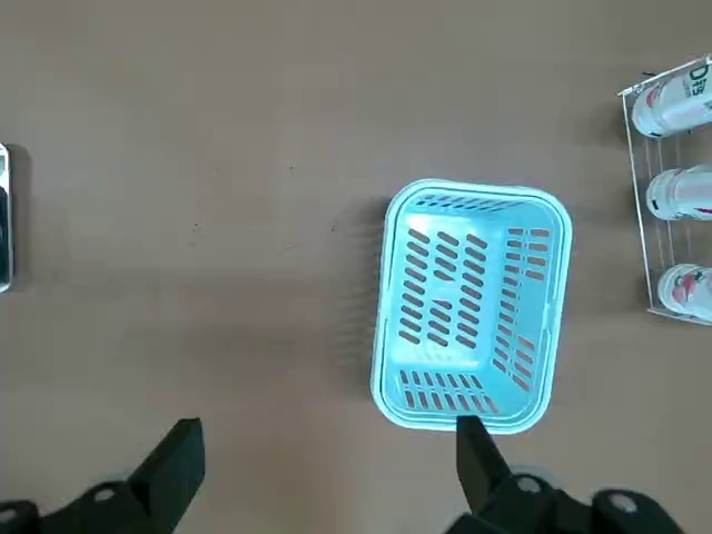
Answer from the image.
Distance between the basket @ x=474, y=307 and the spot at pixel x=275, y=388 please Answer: Roughly 30.8 cm in a straight line.
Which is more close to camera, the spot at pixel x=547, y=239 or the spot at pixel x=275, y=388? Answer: Should be the spot at pixel x=547, y=239.
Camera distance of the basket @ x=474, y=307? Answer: The depth is 60.7 cm.
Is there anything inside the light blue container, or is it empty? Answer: The light blue container is empty.
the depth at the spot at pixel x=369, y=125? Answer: Roughly 59.2 cm.
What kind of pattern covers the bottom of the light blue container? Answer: Rows of slanted slots
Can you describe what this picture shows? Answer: A light blue plastic basket sits on a brownish surface between two black gripper fingers, with a wire rack of white bottles at the right and part of a shiny-edged object at the left.
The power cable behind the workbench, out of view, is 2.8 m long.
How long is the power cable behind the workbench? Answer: 2.8 m
